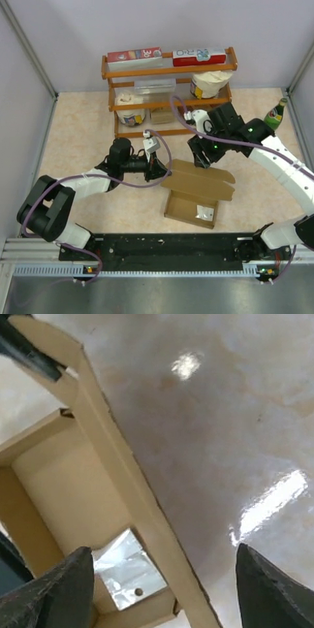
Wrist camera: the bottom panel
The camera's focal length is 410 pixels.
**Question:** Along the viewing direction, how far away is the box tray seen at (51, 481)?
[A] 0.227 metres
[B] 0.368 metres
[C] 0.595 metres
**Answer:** B

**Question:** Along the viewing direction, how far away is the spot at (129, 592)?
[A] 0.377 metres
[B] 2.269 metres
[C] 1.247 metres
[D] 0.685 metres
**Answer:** A

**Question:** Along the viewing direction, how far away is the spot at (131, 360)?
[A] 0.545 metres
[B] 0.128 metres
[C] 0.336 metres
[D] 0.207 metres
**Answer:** C

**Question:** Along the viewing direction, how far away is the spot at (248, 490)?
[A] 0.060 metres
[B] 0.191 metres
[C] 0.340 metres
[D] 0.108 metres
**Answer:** C

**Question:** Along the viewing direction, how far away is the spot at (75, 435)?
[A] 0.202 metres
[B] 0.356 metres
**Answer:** B

